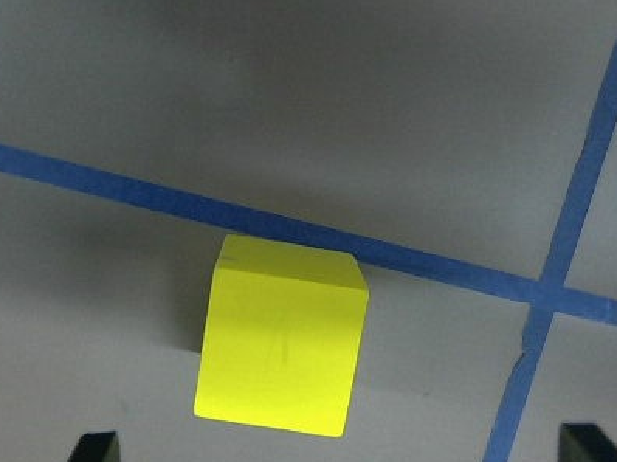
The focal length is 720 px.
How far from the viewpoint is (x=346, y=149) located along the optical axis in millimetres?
258

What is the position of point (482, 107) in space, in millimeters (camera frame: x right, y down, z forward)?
(63, -45, 259)

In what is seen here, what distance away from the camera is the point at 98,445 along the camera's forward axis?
0.140m

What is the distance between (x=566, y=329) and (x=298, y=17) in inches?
6.01

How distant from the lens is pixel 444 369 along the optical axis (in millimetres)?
276

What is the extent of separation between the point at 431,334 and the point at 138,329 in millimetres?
109

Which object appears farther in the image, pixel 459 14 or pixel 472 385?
pixel 472 385

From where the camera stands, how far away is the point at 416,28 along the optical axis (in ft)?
0.825

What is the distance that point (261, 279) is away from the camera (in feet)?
0.683

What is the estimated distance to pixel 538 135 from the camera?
0.262m

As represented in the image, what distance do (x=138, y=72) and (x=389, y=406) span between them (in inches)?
6.10

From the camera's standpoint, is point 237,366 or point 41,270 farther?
point 41,270

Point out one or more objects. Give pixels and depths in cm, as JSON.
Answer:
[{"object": "block", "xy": [282, 335], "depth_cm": 21.2}]

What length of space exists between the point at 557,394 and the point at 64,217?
0.642ft

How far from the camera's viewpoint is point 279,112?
25.4 centimetres

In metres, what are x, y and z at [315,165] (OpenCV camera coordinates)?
(0.002, -0.024, 0.258)

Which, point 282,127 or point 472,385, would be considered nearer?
point 282,127

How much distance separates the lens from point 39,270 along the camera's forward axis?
0.259 metres
